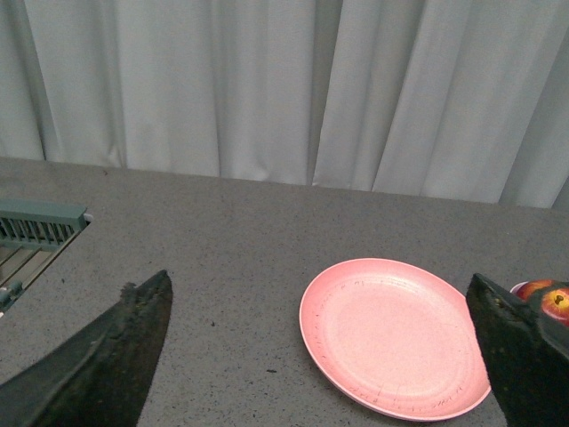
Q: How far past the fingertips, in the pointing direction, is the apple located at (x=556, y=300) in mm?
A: approx. 228 mm
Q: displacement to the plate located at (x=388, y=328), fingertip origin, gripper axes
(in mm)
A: right: 120 mm, then down: 273 mm, then forward: 235 mm
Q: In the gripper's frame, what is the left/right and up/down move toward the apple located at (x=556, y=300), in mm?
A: right: 307 mm, then down: 220 mm
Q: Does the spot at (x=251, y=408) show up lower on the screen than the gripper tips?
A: yes
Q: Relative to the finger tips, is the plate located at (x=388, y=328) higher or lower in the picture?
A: lower
